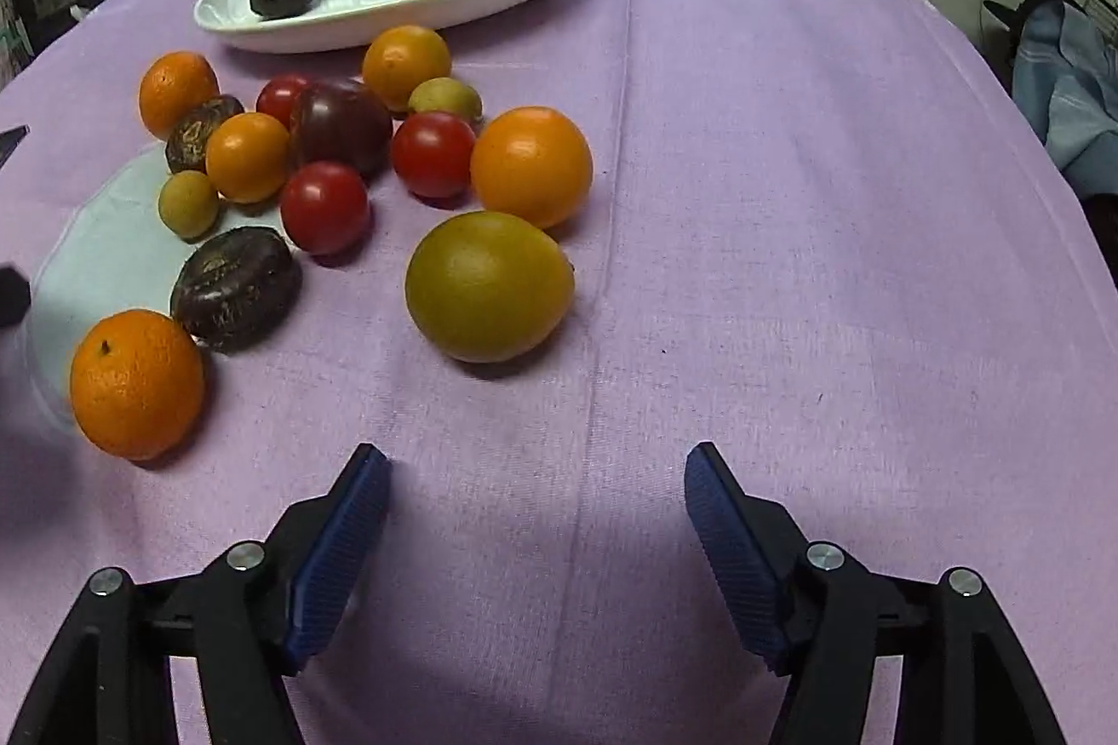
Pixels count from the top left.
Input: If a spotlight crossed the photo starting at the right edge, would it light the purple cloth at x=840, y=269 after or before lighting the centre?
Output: Before
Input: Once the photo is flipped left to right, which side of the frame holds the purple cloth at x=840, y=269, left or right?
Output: Left
